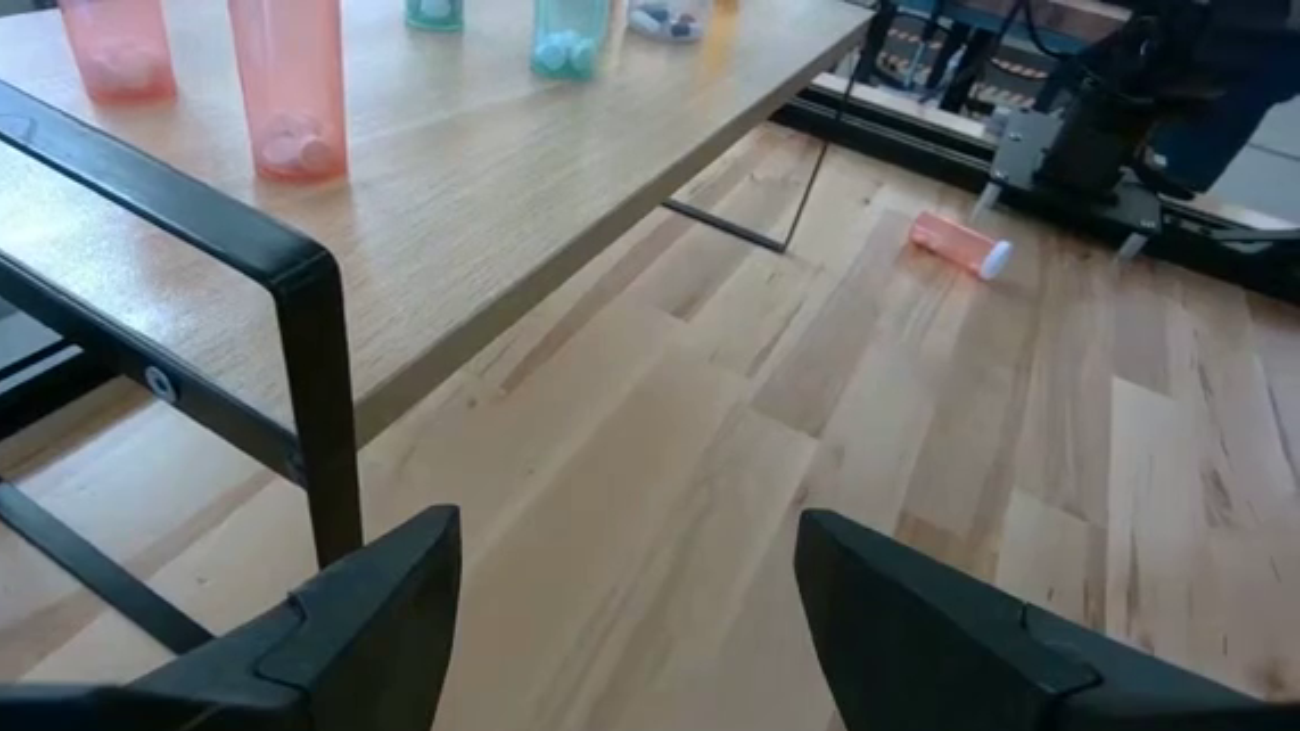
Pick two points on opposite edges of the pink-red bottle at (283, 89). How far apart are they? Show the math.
Real size ~ 2.2 cm
Opposite edges: (244, 92), (342, 87)
Size in pixels = sqrt((342 - 244)**2 + (92 - 87)**2) = 98 px
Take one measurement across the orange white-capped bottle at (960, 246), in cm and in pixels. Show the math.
Real size ~ 6.4 cm
Opposite edges: (911, 227), (1002, 263)
Size in pixels = sqrt((1002 - 911)**2 + (263 - 227)**2) = 98 px
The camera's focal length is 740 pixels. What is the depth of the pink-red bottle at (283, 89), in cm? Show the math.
Depth = focal length * real size / size in pixels = 740 * 2.2 / 98 = 16.6 cm
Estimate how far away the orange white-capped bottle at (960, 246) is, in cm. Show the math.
Depth = focal length * real size / size in pixels = 740 * 6.4 / 98 = 48.3 cm
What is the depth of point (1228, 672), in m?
0.288
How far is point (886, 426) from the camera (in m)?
0.369
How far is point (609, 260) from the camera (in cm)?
44.6
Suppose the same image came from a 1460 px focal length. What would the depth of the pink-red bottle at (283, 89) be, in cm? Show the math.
Depth = focal length * real size / size in pixels = 1460 * 2.2 / 98 = 32.8 cm
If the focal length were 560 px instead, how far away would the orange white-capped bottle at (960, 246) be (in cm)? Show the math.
Depth = focal length * real size / size in pixels = 560 * 6.4 / 98 = 36.6 cm
